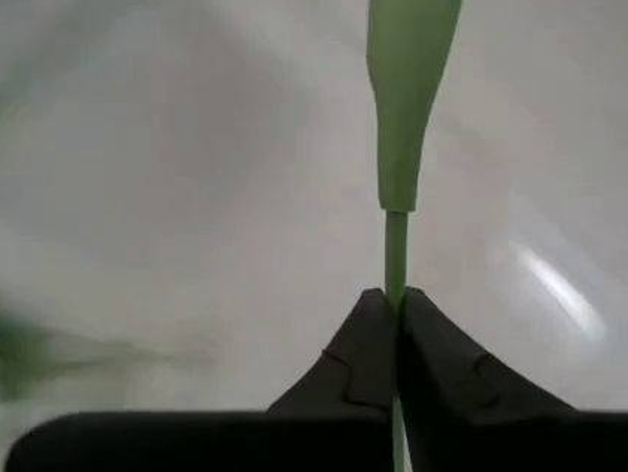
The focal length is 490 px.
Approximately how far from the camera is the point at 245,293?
24.0 centimetres

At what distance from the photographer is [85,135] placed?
1.071ft

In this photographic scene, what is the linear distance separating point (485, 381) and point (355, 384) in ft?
0.058

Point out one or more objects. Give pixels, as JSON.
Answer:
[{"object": "stem", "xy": [396, 251]}]

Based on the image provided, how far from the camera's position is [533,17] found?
236 millimetres

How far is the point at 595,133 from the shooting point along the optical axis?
20.4cm

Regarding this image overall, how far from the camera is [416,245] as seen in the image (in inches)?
8.52

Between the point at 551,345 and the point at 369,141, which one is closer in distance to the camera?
the point at 551,345

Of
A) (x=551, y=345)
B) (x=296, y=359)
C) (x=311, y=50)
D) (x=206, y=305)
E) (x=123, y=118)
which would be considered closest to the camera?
(x=551, y=345)

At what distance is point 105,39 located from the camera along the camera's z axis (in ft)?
1.171

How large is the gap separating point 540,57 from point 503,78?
2.1 centimetres

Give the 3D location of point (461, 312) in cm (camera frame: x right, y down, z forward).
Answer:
(6.3, 3.2, 19.9)

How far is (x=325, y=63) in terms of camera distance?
10.79 inches

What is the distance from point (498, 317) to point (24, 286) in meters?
0.270

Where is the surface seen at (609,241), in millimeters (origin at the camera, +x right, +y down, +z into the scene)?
(121, 2, 187)

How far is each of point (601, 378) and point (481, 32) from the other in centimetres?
17.7

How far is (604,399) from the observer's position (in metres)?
0.169

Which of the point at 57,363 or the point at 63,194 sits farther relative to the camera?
the point at 63,194
